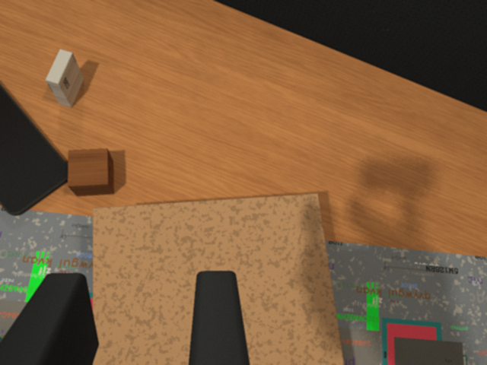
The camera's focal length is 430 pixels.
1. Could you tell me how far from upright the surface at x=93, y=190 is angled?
about 0 deg
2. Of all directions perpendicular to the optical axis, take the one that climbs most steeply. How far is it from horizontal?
about 19 deg
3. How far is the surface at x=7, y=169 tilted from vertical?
about 90 deg
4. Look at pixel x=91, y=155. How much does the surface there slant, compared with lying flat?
about 0 deg
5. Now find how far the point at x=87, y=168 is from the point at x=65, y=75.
about 10.4 cm
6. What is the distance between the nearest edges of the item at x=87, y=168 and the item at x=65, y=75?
about 6.7 cm
